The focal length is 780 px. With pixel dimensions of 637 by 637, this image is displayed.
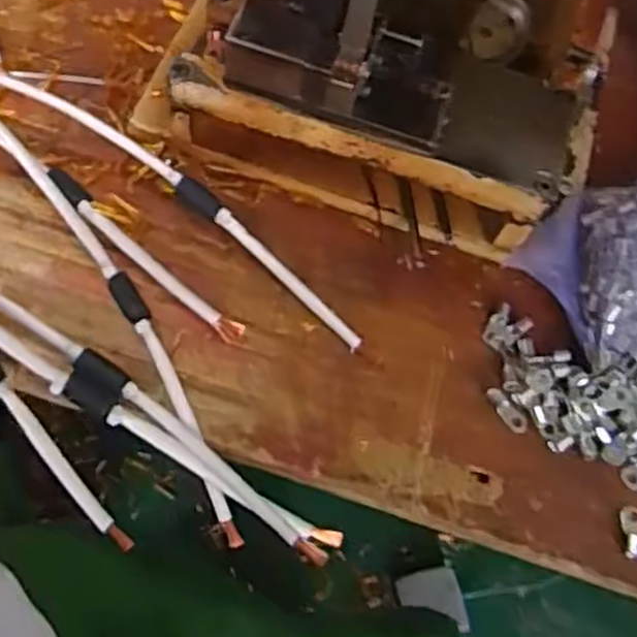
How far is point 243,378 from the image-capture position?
47.8 cm

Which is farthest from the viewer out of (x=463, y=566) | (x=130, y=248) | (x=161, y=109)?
(x=463, y=566)

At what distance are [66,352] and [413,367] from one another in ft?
0.69

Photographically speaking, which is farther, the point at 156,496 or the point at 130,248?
the point at 156,496

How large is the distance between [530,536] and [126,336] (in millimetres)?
258

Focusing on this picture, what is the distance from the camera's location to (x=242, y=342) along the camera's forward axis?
1.589 feet

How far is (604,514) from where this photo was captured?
47.4 centimetres

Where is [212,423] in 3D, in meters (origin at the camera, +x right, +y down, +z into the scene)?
(-0.064, 0.061, 0.462)

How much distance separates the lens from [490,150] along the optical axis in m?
0.46

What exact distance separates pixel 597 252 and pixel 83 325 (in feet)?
1.07

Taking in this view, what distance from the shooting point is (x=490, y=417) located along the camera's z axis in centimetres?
48.5

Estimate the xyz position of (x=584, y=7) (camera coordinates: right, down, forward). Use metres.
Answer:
(0.161, -0.189, 0.475)

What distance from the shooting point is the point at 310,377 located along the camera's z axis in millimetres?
481

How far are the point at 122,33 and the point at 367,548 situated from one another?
0.81 m

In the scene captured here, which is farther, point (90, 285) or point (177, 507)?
point (177, 507)

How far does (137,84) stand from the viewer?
54.5 centimetres

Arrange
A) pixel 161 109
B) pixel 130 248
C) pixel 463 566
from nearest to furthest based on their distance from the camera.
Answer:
pixel 130 248 < pixel 161 109 < pixel 463 566

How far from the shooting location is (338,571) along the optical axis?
1113mm

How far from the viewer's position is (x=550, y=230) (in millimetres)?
517

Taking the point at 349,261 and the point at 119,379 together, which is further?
the point at 349,261

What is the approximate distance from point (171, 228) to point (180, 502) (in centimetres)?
71.7

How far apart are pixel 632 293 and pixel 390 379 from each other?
152 millimetres

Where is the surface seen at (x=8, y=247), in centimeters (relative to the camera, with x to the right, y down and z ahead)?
(-20.4, -4.6, 48.9)
